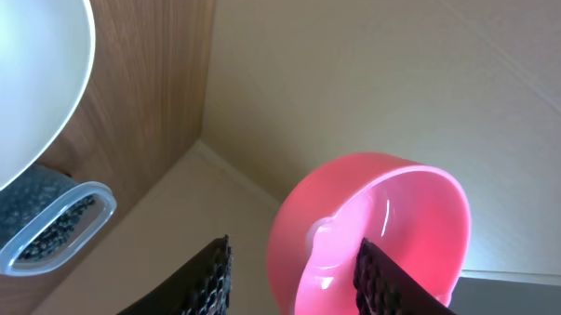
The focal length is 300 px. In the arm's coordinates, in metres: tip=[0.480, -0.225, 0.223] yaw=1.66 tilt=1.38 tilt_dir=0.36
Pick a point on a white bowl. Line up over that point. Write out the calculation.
White bowl: at (46, 14)
Spot straight below the gripper: (285, 248)
Gap right in the image ~ 0.005 m (measured in the arm's xy plane; from this camera angle, the point appears left of the landing spot)
Gap up in the image ~ -0.054 m (measured in the arm's xy plane; from this camera angle, the point appears above the landing spot)
Image right, in the arm's axes = (cos(yaw), sin(yaw)) = (cos(1.66), sin(1.66)) = (-0.089, 0.996)
Image up, in the arm's axes = (-sin(yaw), cos(yaw)) = (-0.996, -0.089)
Move = gap right * image right + gap up * image up = 0.005 * (-0.089, 0.996) + (-0.054) * (-0.996, -0.089) = (0.053, 0.010) m
Target = tip + move = (0.480, -0.225) + (0.053, 0.010) = (0.533, -0.215) m
Length of the move = sqrt(0.053**2 + 0.010**2) = 0.054 m
Lined up already (within 0.02 m)? 0.054 >= 0.02, so no
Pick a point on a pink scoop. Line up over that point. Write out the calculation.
Pink scoop: at (387, 199)
Spot straight below the gripper: (285, 248)
Gap right in the image ~ 0.030 m
Gap up in the image ~ -0.027 m (measured in the arm's xy plane; from this camera angle, the point appears above the landing spot)
Image right, in the arm's axes = (cos(yaw), sin(yaw)) = (cos(1.66), sin(1.66)) = (-0.089, 0.996)
Image up, in the arm's axes = (-sin(yaw), cos(yaw)) = (-0.996, -0.089)
Move = gap right * image right + gap up * image up = 0.030 * (-0.089, 0.996) + (-0.027) * (-0.996, -0.089) = (0.024, 0.032) m
Target = tip + move = (0.480, -0.225) + (0.024, 0.032) = (0.504, -0.193) m
Length of the move = sqrt(0.024**2 + 0.032**2) = 0.040 m
Lined up already (within 0.02 m)? 0.040 >= 0.02, so no
